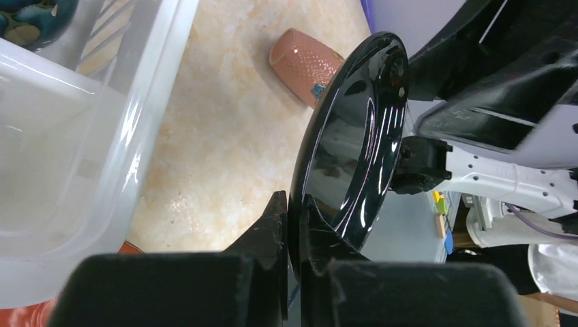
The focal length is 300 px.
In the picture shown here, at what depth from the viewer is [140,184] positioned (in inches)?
5.06

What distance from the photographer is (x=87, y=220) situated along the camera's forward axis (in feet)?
0.37

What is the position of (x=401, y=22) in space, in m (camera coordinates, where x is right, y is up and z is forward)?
(0.243, 0.317, 0.658)

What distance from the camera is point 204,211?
0.31 m

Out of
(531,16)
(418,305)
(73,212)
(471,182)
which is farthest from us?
(471,182)

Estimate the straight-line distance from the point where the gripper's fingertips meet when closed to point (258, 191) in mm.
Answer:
228

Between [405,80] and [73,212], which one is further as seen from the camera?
[405,80]

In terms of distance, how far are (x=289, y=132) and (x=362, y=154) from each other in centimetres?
24.2

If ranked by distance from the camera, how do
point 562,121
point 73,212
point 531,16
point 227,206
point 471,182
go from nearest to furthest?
point 73,212, point 531,16, point 227,206, point 471,182, point 562,121

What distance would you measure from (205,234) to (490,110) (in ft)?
0.91

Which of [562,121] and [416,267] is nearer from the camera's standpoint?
[416,267]

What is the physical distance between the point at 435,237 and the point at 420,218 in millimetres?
138

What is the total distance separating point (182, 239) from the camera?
0.29 m

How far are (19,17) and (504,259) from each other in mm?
1824

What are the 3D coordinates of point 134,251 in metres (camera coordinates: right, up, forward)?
(-0.133, -0.074, 0.244)

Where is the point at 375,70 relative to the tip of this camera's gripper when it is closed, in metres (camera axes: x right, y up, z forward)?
(0.046, 0.072, 0.016)

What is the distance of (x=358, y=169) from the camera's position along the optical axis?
0.613 ft

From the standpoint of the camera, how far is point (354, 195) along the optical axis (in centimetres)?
18.8

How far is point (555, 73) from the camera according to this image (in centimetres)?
17.6

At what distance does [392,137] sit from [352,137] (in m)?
0.05

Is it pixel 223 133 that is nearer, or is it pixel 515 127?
pixel 515 127

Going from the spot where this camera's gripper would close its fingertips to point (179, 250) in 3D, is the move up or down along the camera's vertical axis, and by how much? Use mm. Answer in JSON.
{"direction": "down", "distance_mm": 67}

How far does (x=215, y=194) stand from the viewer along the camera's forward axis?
32.5cm

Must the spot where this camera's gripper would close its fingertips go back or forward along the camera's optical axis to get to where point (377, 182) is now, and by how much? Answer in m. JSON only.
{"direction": "forward", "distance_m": 0.055}

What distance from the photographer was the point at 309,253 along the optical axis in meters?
0.08

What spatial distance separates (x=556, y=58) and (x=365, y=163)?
0.12 meters

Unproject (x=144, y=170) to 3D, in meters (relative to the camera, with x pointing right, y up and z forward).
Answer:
(-0.066, -0.003, 0.130)
